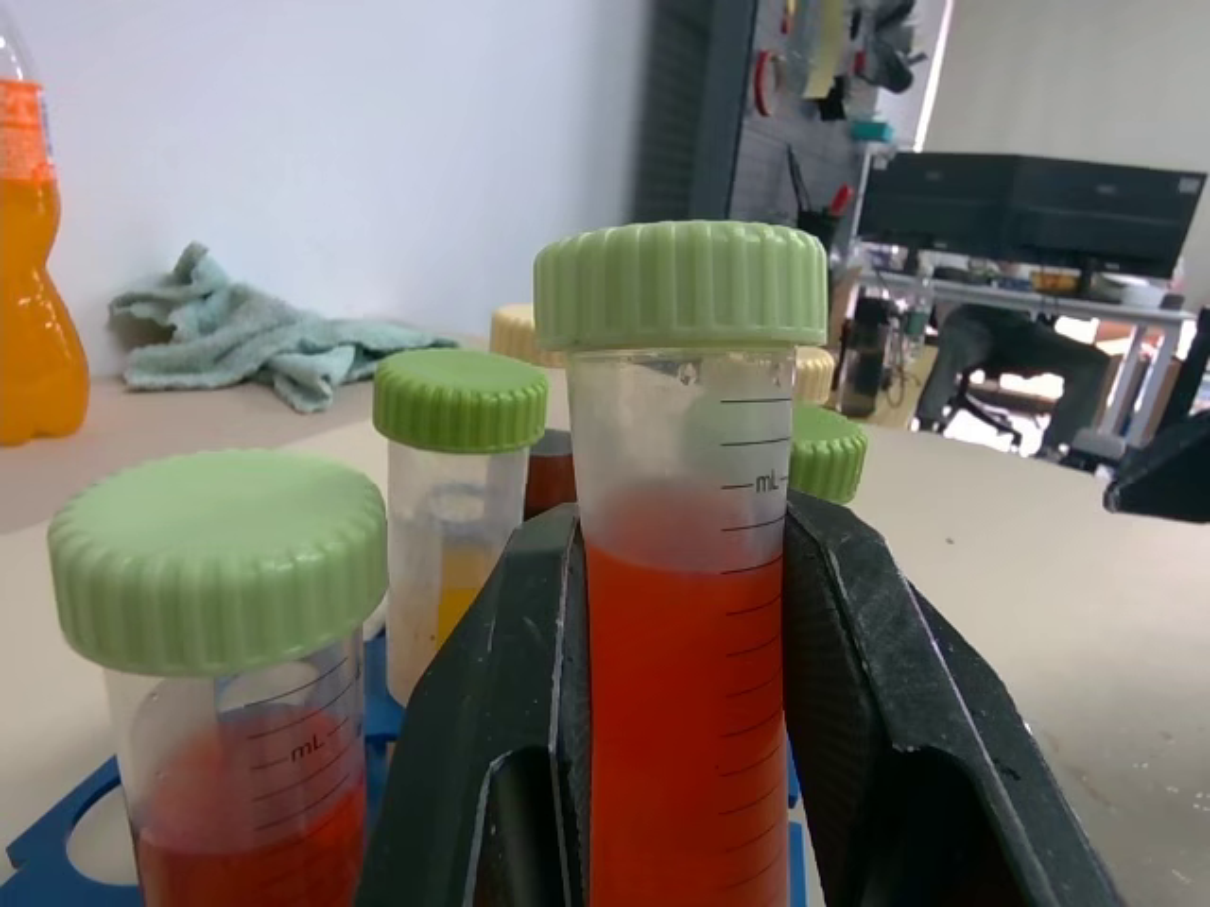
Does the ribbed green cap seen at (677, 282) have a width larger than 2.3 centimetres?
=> Nope.
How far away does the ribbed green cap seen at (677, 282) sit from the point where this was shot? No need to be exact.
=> Around 7 centimetres.
